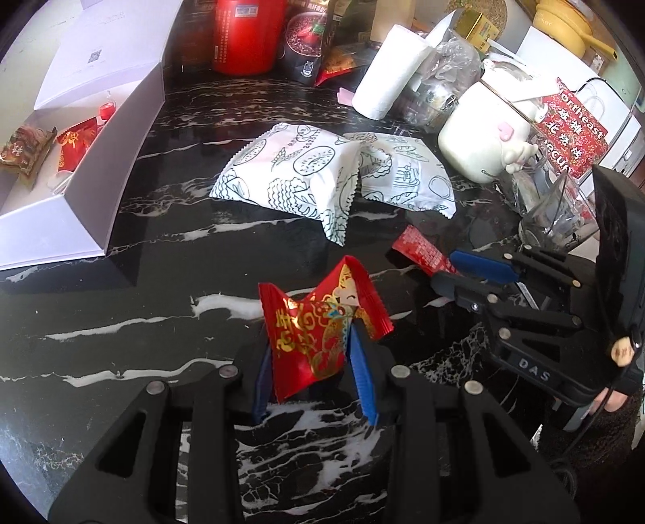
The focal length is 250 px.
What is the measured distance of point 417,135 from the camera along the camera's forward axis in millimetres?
292

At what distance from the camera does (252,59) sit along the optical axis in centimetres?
26.5

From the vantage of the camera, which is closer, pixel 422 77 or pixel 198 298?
pixel 198 298

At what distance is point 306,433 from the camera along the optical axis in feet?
0.34

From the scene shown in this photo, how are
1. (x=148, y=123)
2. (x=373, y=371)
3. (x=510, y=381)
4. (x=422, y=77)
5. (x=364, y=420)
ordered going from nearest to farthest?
(x=373, y=371)
(x=364, y=420)
(x=510, y=381)
(x=148, y=123)
(x=422, y=77)

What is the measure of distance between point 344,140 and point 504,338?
146mm

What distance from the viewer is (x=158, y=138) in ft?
0.61

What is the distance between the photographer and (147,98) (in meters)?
0.17

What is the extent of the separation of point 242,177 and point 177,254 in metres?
0.06

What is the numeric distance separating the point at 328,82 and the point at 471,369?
38.0 cm

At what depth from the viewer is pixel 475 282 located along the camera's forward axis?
0.14 m

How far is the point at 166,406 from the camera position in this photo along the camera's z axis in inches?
2.19

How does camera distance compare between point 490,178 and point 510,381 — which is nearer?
point 510,381

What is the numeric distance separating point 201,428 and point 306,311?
0.07 metres

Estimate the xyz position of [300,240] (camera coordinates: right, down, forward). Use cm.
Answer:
(-1.0, -1.2, 16.3)

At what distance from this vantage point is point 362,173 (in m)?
0.16

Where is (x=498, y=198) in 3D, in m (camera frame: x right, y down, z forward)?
(0.262, -0.084, 0.273)
